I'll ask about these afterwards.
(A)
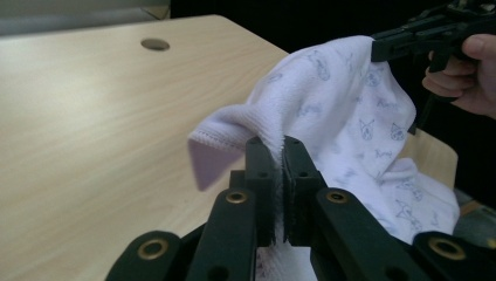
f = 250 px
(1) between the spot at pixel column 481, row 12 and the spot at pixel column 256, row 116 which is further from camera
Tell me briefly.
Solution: That's the spot at pixel column 481, row 12.
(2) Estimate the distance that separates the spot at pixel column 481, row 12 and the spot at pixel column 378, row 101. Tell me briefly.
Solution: Around 0.128 metres, point to point.
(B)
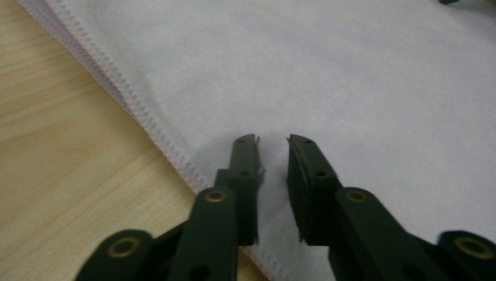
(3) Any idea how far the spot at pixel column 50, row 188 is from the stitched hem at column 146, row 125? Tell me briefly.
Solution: Approximately 0.044 metres.
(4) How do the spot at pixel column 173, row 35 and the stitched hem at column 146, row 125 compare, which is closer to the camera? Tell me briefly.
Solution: The stitched hem at column 146, row 125 is closest.
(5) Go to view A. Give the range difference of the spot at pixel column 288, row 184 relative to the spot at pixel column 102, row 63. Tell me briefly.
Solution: Approximately -0.276 metres.
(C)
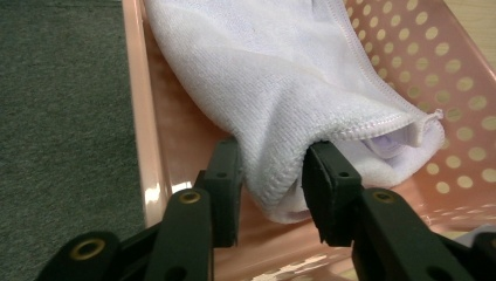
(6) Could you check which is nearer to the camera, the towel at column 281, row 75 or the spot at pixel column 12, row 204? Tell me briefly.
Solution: The nearer one is the towel at column 281, row 75.
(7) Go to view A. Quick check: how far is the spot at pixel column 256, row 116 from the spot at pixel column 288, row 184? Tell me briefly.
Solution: Best guess: 0.047 metres.
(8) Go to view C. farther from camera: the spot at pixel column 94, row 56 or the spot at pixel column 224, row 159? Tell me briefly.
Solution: The spot at pixel column 94, row 56.
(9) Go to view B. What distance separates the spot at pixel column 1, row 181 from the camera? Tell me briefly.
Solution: The depth is 0.092 metres.
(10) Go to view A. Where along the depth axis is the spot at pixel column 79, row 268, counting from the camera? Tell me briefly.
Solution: Roughly 0.182 metres from the viewpoint.
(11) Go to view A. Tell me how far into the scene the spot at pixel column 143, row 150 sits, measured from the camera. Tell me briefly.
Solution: Close to 0.270 metres.
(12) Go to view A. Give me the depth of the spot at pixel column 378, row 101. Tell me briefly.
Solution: Roughly 0.260 metres.
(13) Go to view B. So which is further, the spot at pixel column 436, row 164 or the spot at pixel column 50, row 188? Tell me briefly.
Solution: I think the spot at pixel column 436, row 164.
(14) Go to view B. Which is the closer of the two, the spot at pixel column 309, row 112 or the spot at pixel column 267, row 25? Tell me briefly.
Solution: Going with the spot at pixel column 309, row 112.
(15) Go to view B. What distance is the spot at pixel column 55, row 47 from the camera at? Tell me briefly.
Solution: Maybe 0.123 metres.
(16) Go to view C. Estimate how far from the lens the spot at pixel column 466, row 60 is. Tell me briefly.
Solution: About 0.170 metres.
